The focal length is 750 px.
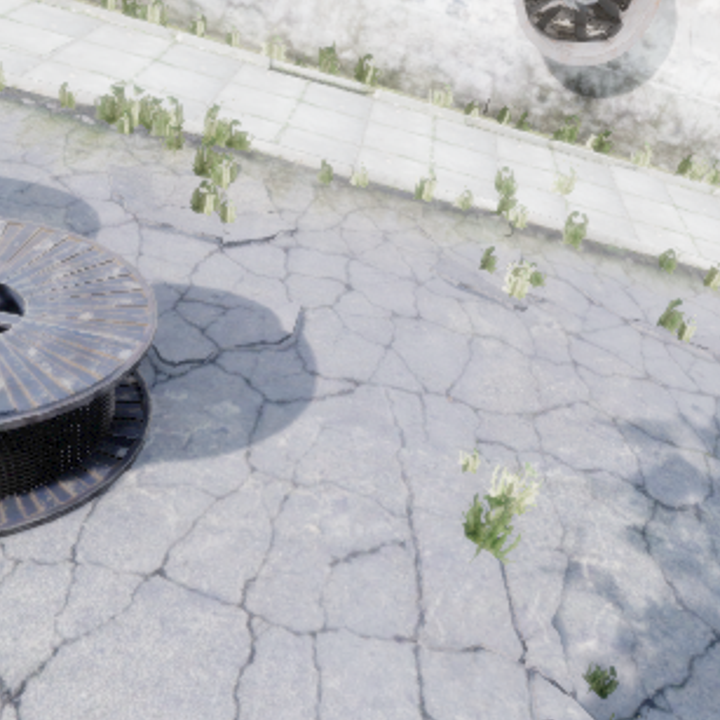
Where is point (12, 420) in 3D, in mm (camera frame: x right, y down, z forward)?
(-1734, 307, 4256)

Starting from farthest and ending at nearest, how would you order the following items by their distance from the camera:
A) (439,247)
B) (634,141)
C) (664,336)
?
(634,141), (439,247), (664,336)

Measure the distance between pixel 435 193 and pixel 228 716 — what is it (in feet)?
22.5

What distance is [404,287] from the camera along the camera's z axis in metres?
7.73

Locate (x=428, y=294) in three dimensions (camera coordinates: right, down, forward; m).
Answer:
(0.74, -0.68, 7.72)

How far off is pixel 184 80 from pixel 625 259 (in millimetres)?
6438

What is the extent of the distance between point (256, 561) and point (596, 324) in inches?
186

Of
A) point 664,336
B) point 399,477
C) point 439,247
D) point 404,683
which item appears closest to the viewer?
point 404,683

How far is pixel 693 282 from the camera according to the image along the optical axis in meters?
9.27

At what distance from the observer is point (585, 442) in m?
6.35

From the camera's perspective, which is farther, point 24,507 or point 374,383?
point 374,383

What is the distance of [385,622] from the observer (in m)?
4.68

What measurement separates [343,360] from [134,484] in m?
2.08

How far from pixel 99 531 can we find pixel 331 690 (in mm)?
1707

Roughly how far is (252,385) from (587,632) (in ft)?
10.2

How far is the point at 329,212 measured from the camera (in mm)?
8650

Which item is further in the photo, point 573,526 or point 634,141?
point 634,141

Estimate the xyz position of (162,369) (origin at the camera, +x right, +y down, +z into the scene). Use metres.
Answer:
(-1.44, 0.06, 6.11)

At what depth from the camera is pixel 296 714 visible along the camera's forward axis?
4174 millimetres

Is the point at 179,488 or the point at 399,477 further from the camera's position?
the point at 399,477

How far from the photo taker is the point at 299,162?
9.46 metres

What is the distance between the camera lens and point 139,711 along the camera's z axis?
408 cm

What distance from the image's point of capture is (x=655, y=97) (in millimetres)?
11922
